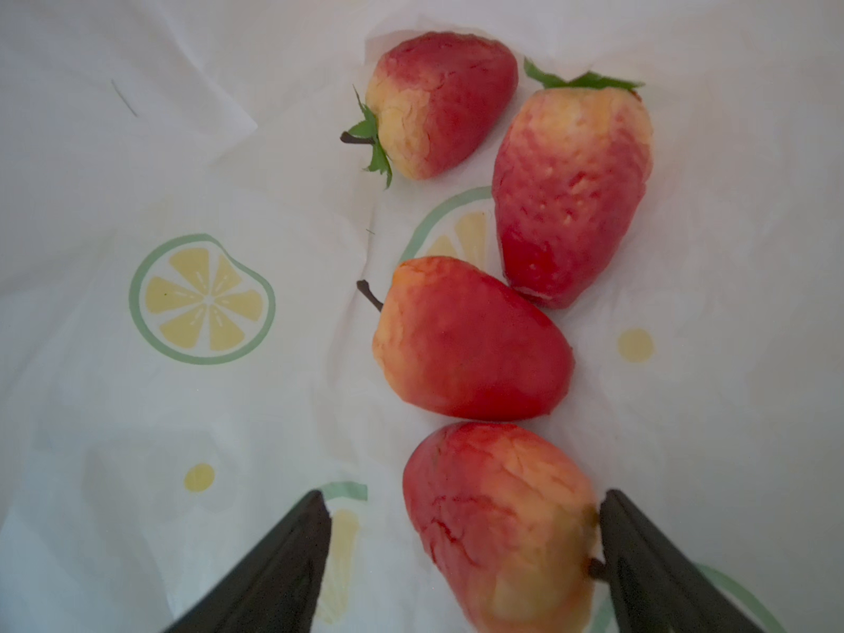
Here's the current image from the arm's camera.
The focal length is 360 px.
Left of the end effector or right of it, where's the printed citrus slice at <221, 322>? left
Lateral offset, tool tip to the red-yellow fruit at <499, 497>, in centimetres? 1.2 right
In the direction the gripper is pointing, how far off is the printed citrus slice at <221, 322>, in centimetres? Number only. 11.7
